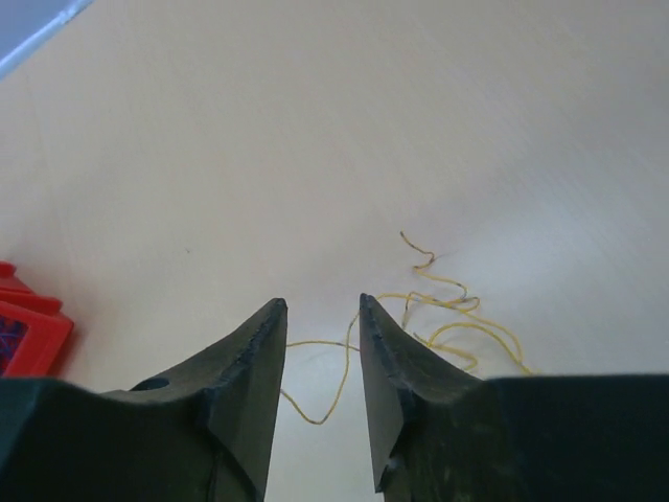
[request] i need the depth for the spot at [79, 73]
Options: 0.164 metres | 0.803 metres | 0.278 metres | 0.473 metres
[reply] 0.473 metres
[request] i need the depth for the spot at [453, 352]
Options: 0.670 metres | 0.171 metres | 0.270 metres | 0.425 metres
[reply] 0.270 metres
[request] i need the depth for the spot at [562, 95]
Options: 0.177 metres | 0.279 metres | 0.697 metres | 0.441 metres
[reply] 0.279 metres
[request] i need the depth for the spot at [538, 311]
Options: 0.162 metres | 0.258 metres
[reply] 0.258 metres
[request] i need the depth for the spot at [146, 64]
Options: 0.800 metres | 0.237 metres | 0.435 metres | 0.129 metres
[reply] 0.435 metres
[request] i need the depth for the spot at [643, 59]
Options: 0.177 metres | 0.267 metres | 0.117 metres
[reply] 0.267 metres
